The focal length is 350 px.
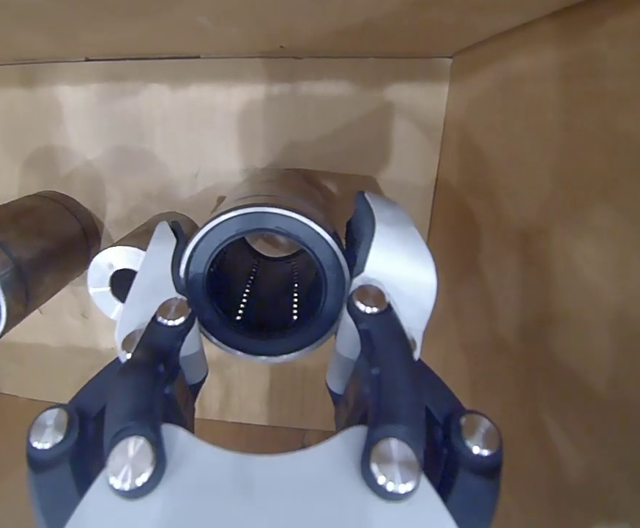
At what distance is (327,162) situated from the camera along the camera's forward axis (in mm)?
166

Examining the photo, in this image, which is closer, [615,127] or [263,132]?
[615,127]

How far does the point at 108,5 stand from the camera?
0.231 feet

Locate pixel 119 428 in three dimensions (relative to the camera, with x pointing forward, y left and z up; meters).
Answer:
(0.063, 0.037, -0.031)

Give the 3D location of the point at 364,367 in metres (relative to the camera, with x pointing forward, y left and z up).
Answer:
(0.079, -0.009, -0.022)

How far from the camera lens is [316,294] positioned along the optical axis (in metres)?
0.102

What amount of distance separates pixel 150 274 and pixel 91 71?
0.122 meters

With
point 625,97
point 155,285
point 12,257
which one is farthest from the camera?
point 12,257

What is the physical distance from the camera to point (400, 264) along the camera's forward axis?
0.292 ft

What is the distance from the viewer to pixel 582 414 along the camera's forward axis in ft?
0.266

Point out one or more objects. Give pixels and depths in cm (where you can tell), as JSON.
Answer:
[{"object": "small silver flanged ring", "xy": [110, 281]}, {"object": "metal cylinder", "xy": [265, 281], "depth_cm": 13.3}]

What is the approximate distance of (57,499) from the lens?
0.197 ft

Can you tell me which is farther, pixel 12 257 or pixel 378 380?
pixel 12 257

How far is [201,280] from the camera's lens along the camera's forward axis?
0.313ft

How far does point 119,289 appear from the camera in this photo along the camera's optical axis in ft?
0.464

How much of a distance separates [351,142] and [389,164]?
2.2cm

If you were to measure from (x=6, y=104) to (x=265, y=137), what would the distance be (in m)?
0.136

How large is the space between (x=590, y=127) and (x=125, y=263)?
152 millimetres
